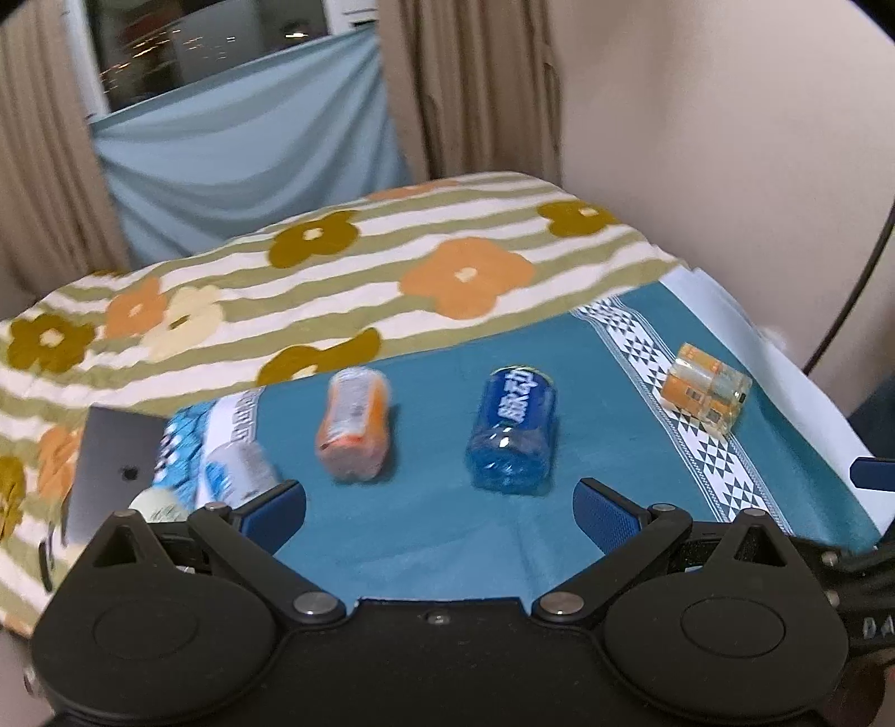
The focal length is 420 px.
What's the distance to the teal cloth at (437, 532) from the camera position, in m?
0.320 m.
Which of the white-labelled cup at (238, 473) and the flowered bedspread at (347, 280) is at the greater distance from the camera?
The flowered bedspread.
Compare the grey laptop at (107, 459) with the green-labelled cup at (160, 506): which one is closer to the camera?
The green-labelled cup.
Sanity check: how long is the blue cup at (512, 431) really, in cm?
10.5 cm.
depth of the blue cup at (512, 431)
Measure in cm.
30.0 cm.
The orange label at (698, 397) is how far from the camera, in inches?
12.8 in.
